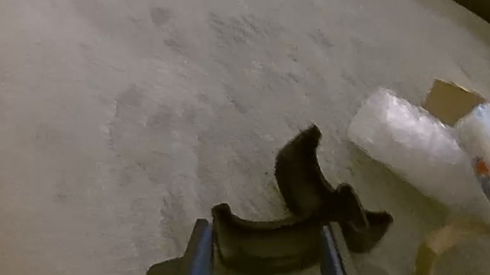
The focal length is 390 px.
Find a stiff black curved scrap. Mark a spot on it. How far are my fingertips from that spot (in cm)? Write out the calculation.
Where the fingertips would meet: pixel (265, 234), depth ≈ 13.1 cm
Stiff black curved scrap: pixel (288, 244), depth ≈ 13.4 cm
Forward = object depth - fingertip depth = 13.4 - 13.1 = 0.3 cm
Right of the fingertips ≈ 0.8 cm
Down from the fingertips ≈ 0.5 cm
Total distance = sqrt(forward^2 + right^2 + down^2) = sqrt(0.3^2 + 0.8^2 + 0.5^2) = 1.0 cm
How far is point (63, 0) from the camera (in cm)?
18.9
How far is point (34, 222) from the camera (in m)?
0.130
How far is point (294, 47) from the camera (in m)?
0.204
